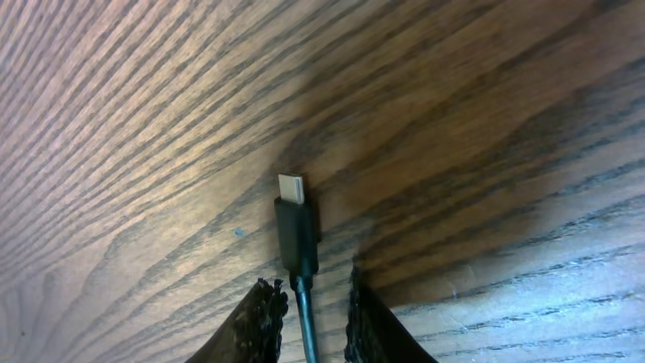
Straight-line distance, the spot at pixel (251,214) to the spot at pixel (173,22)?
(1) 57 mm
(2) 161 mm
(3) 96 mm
1

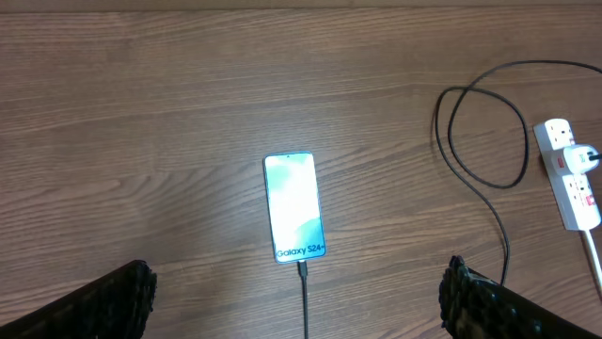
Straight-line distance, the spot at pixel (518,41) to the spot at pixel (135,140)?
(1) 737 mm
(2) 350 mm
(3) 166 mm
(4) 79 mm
1

